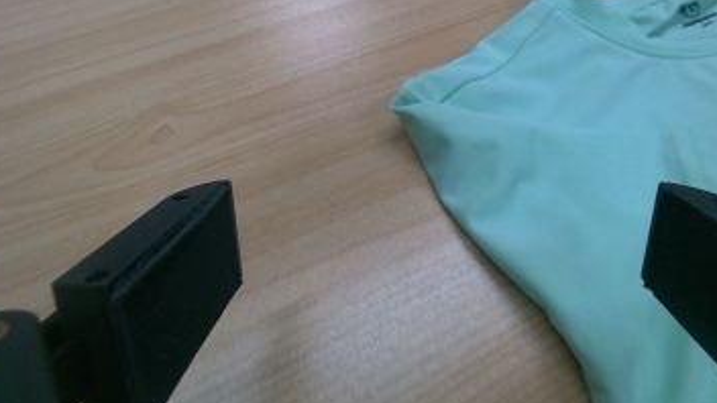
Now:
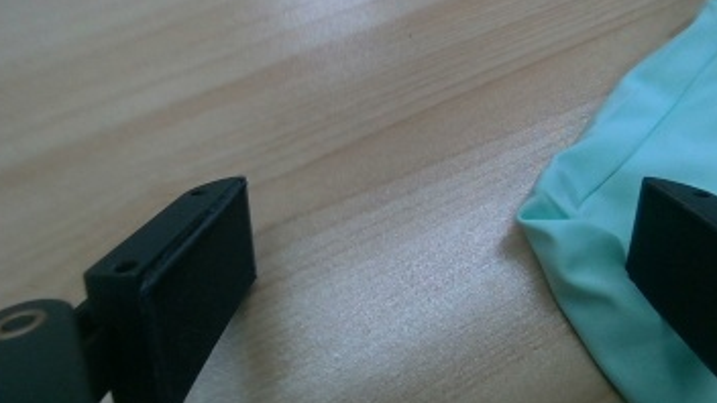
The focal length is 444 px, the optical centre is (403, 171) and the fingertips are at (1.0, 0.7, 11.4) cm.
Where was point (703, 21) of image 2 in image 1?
[531, 7]
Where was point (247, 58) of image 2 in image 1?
[226, 28]
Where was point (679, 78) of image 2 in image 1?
[513, 42]
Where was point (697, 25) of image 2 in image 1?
[527, 9]
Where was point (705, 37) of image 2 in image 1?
[531, 17]
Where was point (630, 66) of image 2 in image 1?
[485, 35]
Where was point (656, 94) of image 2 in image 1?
[499, 52]
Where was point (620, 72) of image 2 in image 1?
[480, 40]
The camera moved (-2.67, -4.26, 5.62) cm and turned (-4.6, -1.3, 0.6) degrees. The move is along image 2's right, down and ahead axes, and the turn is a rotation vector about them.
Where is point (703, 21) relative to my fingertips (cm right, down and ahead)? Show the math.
Match in image 1: (531, 7)
Lens distortion: small
With the camera's turn undone = (531, 7) rotated by (4.6, 1.3, -0.6) degrees = (545, -38)
Disparity in x = 545 − 703 = -158 px
Pixels from centre = 545 − 403 = 142 px
Depth = (focal length × move right − pixels from centre × move ahead) ÷ disparity = (444 × (-2.67) − 142 × 5.62) ÷ (-158) = (-1185.48 − 798.04) ÷ (-158) = -1983.52 ÷ (-158) = 12.6 cm
Right of the camera = (x − centre x) × depth ÷ focal length = (703 − 403) × 12.6 ÷ 444 = 8.5 cm
Down from the camera = (y − centre y) × depth ÷ focal length = (21 − 171) × 12.6 ÷ 444 = -4.3 cm
Offset = (right, down, depth) − fingertips = (8.5, -4.3, 12.6) − (1.0, 0.7, 11.4) = (7.5, -5.0, 1.2) cm
Between the fingers? no
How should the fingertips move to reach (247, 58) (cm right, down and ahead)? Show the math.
Match in image 1: (226, 28)
Lens distortion: small
With the camera's turn undone = (226, 28) rotated by (4.6, 1.3, -0.6) degrees = (231, -9)
Disparity in y = -9 − 58 = -67 px
Pixels from centre = -9 − 171 = -180 px
Depth = (focal length × move down − pixels from centre × move ahead) ÷ disparity = (444 × (-4.26) − (-180) × 5.62) ÷ (-67) = (-1891.44 − (-1011.6)) ÷ (-67) = -879.84 ÷ (-67) = 13.1 cm
Right of the camera = (x − centre x) × depth ÷ focal length = (247 − 403) × 13.1 ÷ 444 = -4.6 cm
Down from the camera = (y − centre y) × depth ÷ focal length = (58 − 171) × 13.1 ÷ 444 = -3.3 cm
Offset = (right, down, depth) − fingertips = (-4.6, -3.3, 13.1) − (1.0, 0.7, 11.4) = (-5.6, -4.0, 1.7) cm
Between the fingers? no
